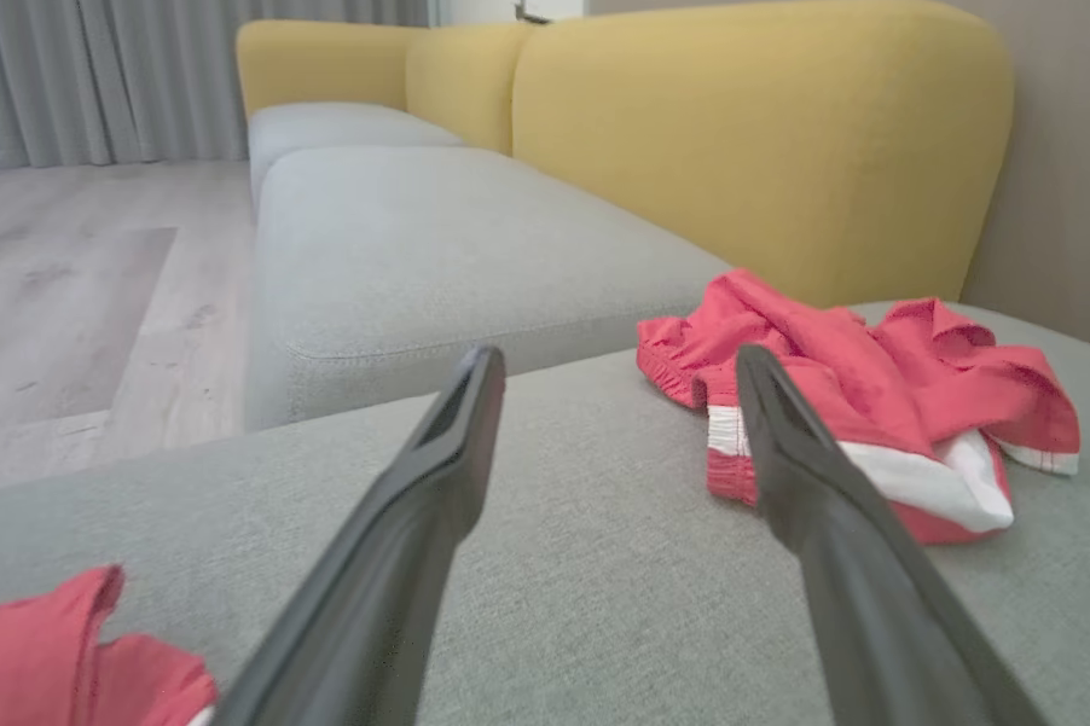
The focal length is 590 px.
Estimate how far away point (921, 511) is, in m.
0.250
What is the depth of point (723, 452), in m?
0.267
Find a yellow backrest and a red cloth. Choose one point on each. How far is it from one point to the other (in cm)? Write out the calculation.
Yellow backrest: pixel (789, 126), depth ~ 75.1 cm
Red cloth: pixel (929, 395), depth ~ 31.3 cm
Gap across the image ~ 29.1 cm
Depth gap = 75.1 - 31.3 = 43.8 cm
Distance = sqrt(gap across the image**2 + depth gap**2) = sqrt(29.1**2 + 43.8**2) = 52.6 cm
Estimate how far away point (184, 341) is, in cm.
118.6
